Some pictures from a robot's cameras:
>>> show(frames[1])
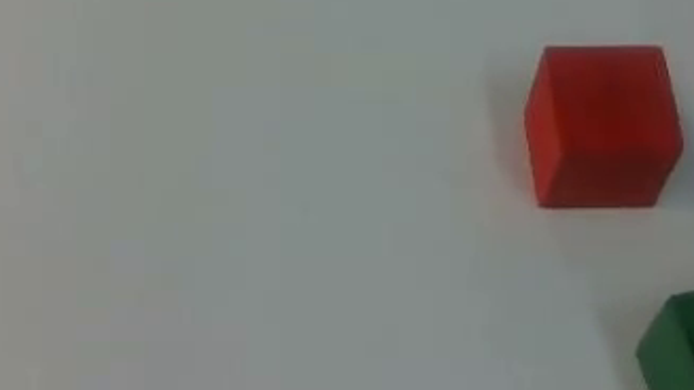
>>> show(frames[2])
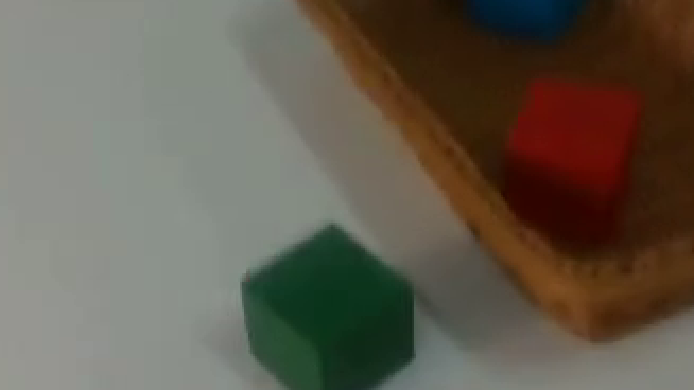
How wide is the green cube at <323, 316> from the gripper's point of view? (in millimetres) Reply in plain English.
I'd say 68 mm.
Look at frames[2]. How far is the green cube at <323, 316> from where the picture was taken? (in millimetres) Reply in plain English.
The green cube at <323, 316> sits about 497 mm away.
